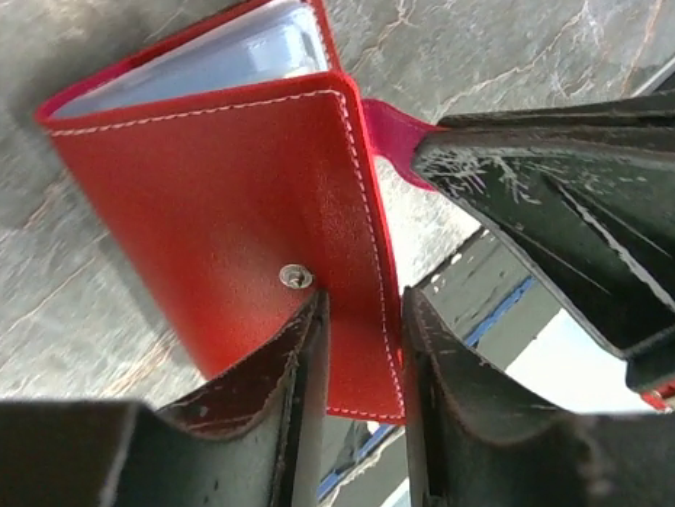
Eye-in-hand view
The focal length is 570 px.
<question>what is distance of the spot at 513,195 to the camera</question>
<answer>Roughly 150 mm</answer>
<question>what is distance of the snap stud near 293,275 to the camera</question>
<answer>Roughly 144 mm</answer>
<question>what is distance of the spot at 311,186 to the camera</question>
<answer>Roughly 127 mm</answer>
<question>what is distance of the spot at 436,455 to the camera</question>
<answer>Roughly 72 mm</answer>
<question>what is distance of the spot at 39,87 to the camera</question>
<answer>Roughly 133 mm</answer>
